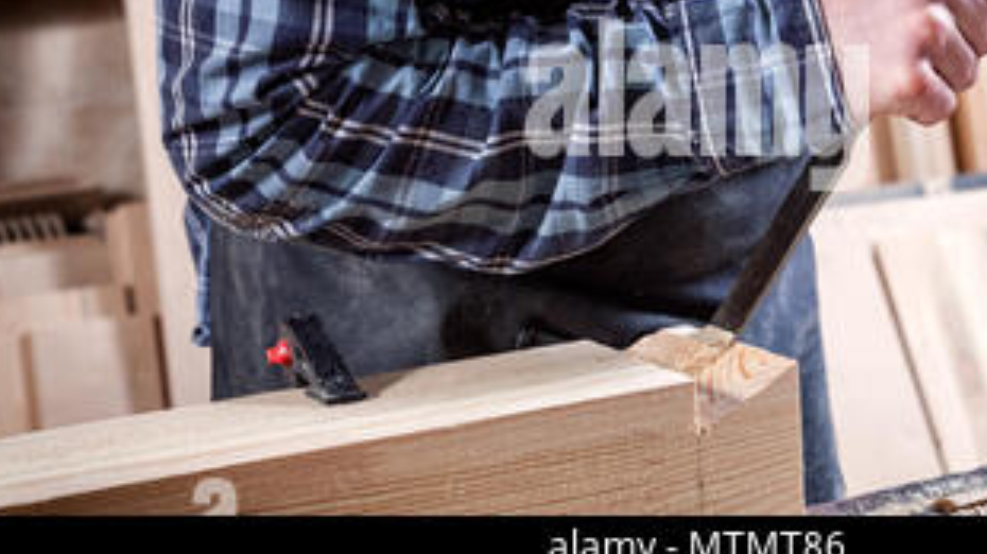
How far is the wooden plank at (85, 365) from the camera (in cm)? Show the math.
Edges: (30, 379), (161, 356)
Real size ≈ 22.6 cm
Apparent size = sqrt((161 - 30)^2 + (379 - 356)^2) = 133 px
Focal length ≈ 1360 px
Distance = focal length * real size / apparent size = 1360 * 22.6 / 133 = 231.1 cm
